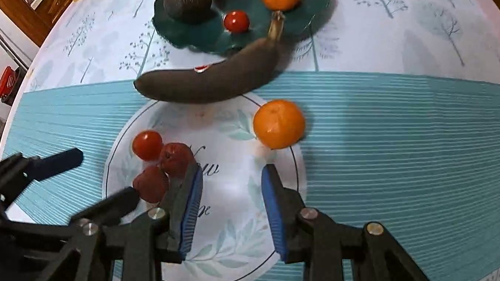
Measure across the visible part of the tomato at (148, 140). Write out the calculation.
Actual span: about 2.8 cm
Endpoints: (141, 159), (152, 130)
Span in the image = sqrt((152 - 141)^2 + (159 - 130)^2) = 31 px
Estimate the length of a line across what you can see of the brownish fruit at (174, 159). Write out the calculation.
Actual span: about 2.9 cm
Endpoints: (165, 173), (185, 145)
Span in the image = sqrt((185 - 165)^2 + (173 - 145)^2) = 34 px
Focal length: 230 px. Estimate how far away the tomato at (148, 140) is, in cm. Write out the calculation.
Distance from the camera = focal length * actual span / span in the image = 230 * 2.8 / 31 = 20.8 cm
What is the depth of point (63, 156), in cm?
15.6
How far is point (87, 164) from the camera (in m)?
0.225
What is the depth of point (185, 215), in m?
0.079
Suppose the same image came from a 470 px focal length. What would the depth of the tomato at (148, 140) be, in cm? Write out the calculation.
Distance from the camera = focal length * actual span / span in the image = 470 * 2.8 / 31 = 42.5 cm
